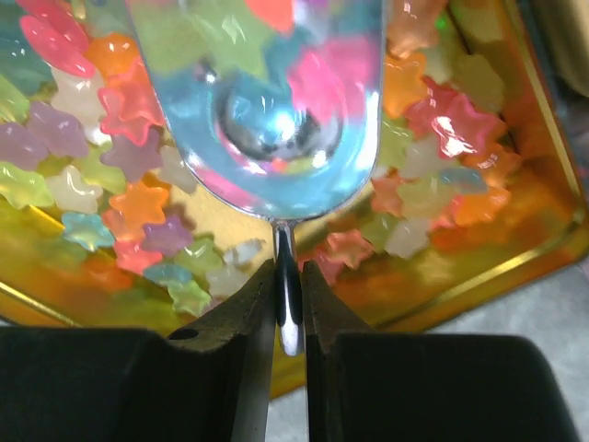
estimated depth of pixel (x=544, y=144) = 11.0 cm
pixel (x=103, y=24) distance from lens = 10.3 cm
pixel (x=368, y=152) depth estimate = 10.5 cm
